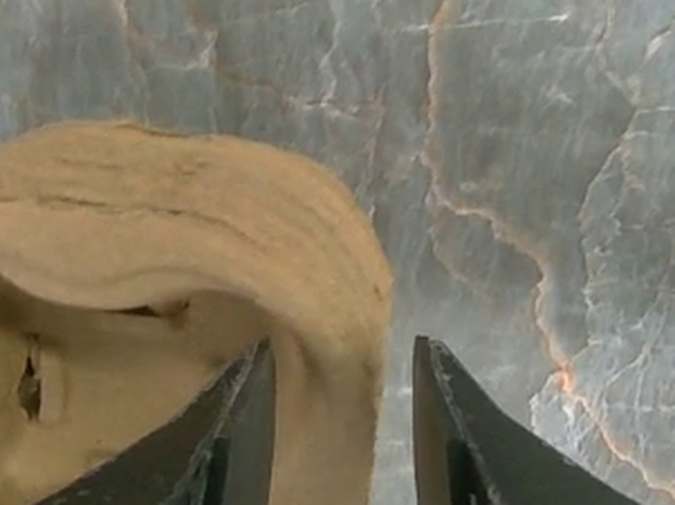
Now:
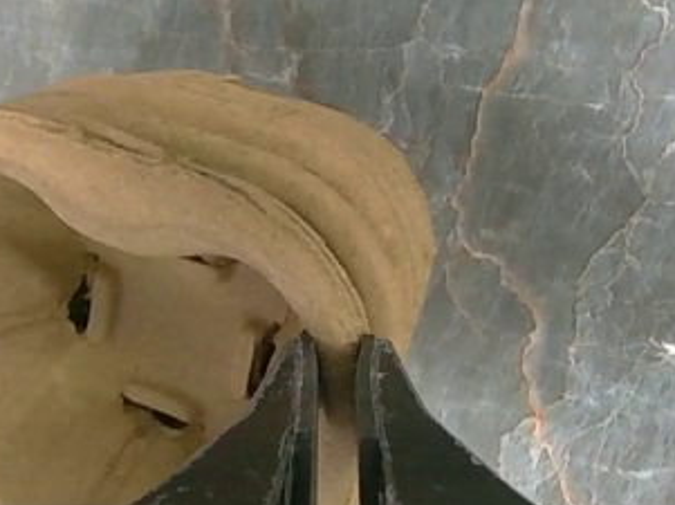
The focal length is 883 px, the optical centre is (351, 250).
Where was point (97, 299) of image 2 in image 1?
[47, 377]
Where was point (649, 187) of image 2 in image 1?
[637, 96]
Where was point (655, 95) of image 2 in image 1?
out of view
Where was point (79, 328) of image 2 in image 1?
[31, 412]
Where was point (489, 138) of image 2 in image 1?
[448, 79]
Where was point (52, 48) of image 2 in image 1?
out of view
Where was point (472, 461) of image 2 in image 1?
on the gripper
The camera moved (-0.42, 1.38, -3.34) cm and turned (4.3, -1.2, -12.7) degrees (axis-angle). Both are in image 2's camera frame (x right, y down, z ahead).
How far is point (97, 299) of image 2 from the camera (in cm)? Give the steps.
In image 1: (47, 377)
Lens distortion: small
Corrected for the turn = (47, 377) rotated by (-4.3, 1.2, 12.7) degrees = (36, 375)
Disparity in y = 375 - 299 = 76 px
Pixels from centre = 375 - 250 = 125 px
Depth = (focal length * move down - pixels from centre * move ahead) / disparity = (883 * 1.38 - 125 * (-3.34)) / 76 = (1218.54 - (-417.5)) / 76 = 1636.04 / 76 = 21.5 cm
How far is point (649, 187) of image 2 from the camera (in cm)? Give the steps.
In image 1: (637, 96)
Lens distortion: small
Corrected for the turn = (637, 96) rotated by (-4.3, 1.2, 12.7) degrees = (675, 230)
Disparity in y = 230 - 187 = 43 px
Pixels from centre = 230 - 250 = -20 px
Depth = (focal length * move down - pixels from centre * move ahead) / disparity = (883 * 1.38 - (-20) * (-3.34)) / 43 = (1218.54 - 66.8) / 43 = 1151.74 / 43 = 26.8 cm
